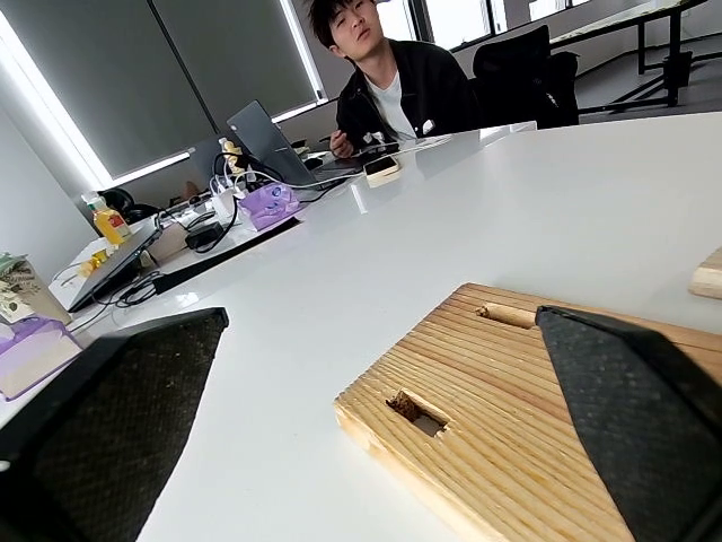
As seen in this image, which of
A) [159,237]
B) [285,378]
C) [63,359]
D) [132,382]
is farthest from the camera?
[159,237]

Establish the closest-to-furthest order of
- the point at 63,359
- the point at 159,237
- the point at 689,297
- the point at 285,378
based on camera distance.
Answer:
the point at 689,297
the point at 285,378
the point at 63,359
the point at 159,237

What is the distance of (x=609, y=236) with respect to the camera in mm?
295

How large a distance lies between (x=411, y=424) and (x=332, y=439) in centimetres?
6.5

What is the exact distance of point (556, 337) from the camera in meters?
0.083

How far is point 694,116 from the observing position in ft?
1.460

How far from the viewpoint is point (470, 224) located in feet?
1.349

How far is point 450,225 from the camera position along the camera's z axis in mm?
427

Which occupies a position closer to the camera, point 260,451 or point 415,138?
point 260,451

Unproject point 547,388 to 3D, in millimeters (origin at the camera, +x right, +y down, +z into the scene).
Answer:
(84, 45, 163)

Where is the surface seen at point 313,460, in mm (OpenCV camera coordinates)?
(-35, 99, 203)

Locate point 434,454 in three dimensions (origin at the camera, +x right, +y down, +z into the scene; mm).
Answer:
(29, 72, 154)

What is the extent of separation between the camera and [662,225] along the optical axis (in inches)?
11.15

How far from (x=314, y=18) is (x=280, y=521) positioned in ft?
3.844

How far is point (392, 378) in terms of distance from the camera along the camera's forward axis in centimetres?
20.0

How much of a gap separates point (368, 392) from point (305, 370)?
0.096m

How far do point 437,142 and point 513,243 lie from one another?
0.665 m

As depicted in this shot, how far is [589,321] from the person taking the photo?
0.072m

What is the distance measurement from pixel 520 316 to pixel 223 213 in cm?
78.3

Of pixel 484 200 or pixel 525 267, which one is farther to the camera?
pixel 484 200

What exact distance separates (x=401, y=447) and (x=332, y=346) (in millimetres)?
144

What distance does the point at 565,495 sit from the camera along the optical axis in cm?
12.5

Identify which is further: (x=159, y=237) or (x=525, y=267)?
(x=159, y=237)
